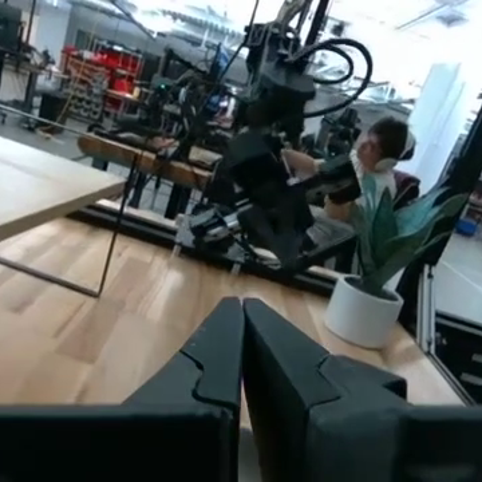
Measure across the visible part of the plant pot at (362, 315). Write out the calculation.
Actual size: about 9.6 cm
Edges: (330, 300), (394, 326)
Size in the image = sqrt((394 - 330)^2 + (326 - 300)^2) = 69 px
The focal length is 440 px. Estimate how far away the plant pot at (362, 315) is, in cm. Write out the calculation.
Distance = focal length * actual size / size in the image = 440 * 9.6 / 69 = 61.2 cm
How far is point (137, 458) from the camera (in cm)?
3.6
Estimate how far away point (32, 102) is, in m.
4.283
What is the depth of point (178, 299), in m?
0.586
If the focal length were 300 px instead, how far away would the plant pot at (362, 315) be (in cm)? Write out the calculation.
Distance = focal length * actual size / size in the image = 300 * 9.6 / 69 = 41.7 cm
